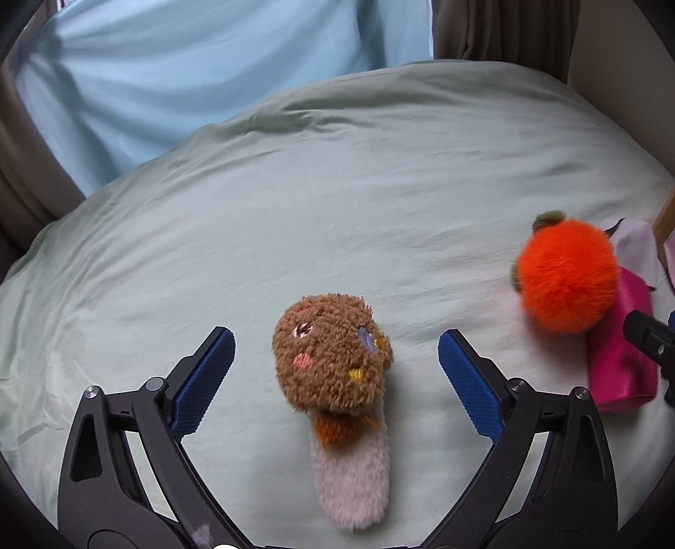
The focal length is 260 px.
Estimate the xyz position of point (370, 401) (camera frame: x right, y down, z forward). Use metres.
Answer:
(0.013, 0.056, 0.091)

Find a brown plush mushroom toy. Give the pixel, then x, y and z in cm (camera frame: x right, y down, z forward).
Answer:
[333,367], at (-0.2, 4.2, 9.6)

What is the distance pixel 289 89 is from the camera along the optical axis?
354mm

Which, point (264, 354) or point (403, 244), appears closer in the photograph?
point (264, 354)

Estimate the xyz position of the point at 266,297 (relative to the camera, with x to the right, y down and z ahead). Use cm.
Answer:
(-5.0, 2.7, 17.6)

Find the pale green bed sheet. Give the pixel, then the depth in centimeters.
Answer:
(338, 190), 23.5 centimeters

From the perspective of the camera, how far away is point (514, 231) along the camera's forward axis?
6.93 inches

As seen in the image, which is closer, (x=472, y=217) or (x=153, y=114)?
(x=472, y=217)

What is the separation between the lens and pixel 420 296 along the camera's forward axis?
0.16m

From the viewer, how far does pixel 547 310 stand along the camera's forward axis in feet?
0.35

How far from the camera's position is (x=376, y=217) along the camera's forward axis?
0.678ft

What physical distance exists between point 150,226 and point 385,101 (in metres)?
0.37

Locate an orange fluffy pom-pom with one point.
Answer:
(567,276)

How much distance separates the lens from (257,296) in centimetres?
17.7

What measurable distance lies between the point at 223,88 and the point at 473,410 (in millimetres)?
793

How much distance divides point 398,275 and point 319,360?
9.3cm

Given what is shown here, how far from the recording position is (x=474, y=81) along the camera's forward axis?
13.51 inches

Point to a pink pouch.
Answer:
[619, 363]

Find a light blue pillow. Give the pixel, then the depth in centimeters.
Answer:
(190, 71), 47.6 centimeters

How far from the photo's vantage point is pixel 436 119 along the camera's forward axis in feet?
1.00

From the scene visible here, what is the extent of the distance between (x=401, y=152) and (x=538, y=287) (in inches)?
8.04
